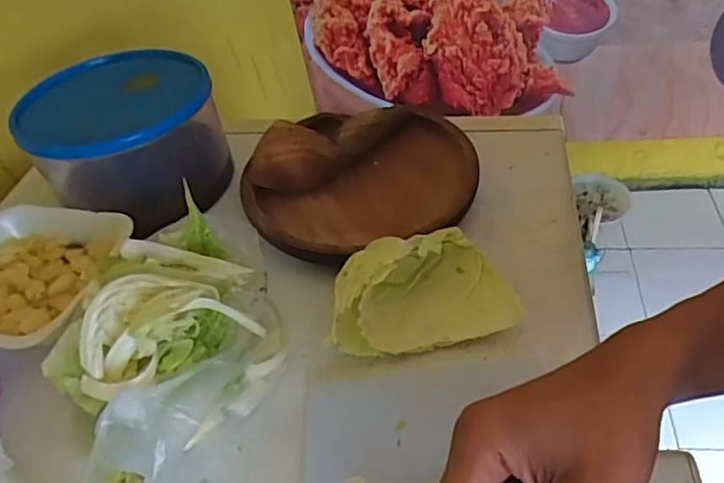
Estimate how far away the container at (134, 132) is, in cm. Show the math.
Edge pixels: (12, 138), (226, 138)
Real size ≈ 17.7 cm
Apparent size = 226 - 12 = 214 px
Focal length ≈ 610 px
Depth = focal length · real size / apparent size = 610 · 17.7 / 214 = 50.5 cm
